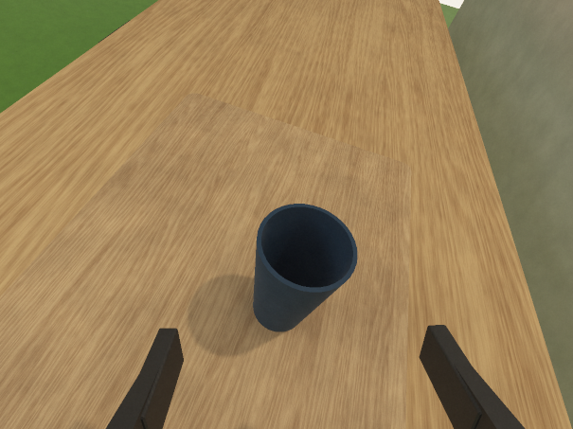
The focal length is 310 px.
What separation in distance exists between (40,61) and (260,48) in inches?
68.76

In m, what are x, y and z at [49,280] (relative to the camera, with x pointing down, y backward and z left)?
(0.056, -0.260, 0.200)

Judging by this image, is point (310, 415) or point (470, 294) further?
point (470, 294)

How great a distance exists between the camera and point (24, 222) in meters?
0.288

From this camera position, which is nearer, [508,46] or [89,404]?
[89,404]

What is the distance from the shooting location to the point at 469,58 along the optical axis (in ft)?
4.016

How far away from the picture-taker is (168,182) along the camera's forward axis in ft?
1.147

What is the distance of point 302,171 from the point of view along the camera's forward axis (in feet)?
1.324

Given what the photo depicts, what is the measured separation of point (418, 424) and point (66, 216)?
0.363m

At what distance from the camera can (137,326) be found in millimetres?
253

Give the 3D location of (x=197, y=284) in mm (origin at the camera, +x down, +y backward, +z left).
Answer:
(64, -284, 82)

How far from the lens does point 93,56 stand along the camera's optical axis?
18.41 inches

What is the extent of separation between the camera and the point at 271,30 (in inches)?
25.15

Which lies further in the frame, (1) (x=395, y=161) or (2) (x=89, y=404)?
(1) (x=395, y=161)

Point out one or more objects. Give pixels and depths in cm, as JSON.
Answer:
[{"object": "cup", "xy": [302, 260], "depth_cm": 26.5}]

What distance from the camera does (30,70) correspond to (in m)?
1.606

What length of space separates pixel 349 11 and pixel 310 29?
0.186 metres

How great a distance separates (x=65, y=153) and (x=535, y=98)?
3.284ft
